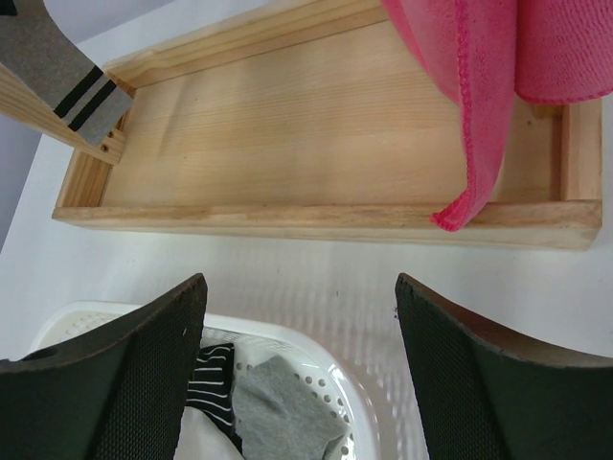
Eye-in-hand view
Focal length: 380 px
Operator: Would an arrow drawn from the gripper pointing away from the grey sock at x=36, y=53 aim to the left or right?
Robot: right
Operator: Placing a thin print of this photo face up on a lightbox and looking down, which side would the grey sock at x=36, y=53 appear on: right or left?
Robot: left
